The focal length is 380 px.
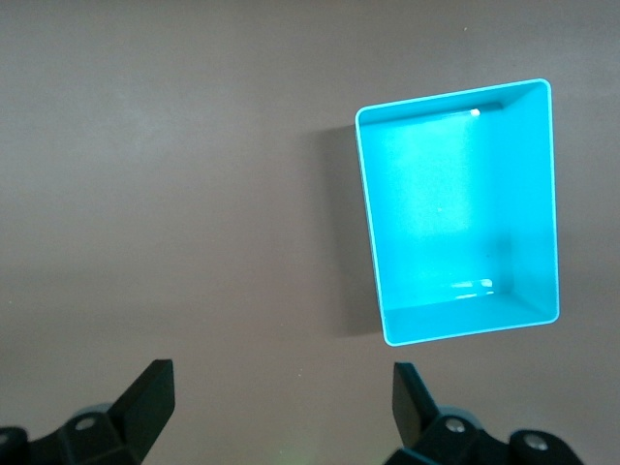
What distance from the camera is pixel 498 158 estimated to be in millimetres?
573

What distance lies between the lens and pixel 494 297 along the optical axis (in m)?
0.601

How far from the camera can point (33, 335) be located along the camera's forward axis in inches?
25.04

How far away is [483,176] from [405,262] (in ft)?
0.588

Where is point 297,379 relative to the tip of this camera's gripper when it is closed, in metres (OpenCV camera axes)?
(-0.014, 0.191, 0.481)

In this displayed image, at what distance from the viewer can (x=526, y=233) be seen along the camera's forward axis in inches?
21.93

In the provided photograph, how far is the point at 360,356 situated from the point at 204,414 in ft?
0.966

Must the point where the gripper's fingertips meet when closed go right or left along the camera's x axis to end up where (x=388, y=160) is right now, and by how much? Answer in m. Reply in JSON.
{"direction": "right", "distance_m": 0.129}

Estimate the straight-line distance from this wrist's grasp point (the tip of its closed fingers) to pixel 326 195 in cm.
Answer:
44.3

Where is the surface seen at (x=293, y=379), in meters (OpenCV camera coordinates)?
(-0.033, 0.250, 0.644)

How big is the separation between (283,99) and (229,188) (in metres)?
0.160

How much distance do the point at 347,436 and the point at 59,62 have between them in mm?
768

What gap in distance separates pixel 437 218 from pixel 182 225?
1.331 ft

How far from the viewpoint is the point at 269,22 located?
0.545m

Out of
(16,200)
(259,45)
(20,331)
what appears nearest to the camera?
(259,45)

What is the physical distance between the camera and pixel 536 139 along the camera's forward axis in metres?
0.499

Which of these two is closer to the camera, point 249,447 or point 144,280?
point 144,280

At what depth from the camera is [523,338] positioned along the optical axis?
0.625 m

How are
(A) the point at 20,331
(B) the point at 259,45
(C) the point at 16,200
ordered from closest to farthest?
(B) the point at 259,45 → (C) the point at 16,200 → (A) the point at 20,331

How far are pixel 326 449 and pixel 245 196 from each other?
18.60 inches

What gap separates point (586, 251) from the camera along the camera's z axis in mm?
598

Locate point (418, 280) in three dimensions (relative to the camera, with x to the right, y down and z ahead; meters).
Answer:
(0.172, 0.076, 0.611)

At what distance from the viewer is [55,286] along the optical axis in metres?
0.620

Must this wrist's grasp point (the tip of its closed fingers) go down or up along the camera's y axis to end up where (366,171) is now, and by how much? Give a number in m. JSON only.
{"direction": "up", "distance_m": 0.156}

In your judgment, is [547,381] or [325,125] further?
[547,381]

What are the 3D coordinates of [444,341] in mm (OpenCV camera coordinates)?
(221, 181, 627)

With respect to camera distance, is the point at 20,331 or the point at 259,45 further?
the point at 20,331
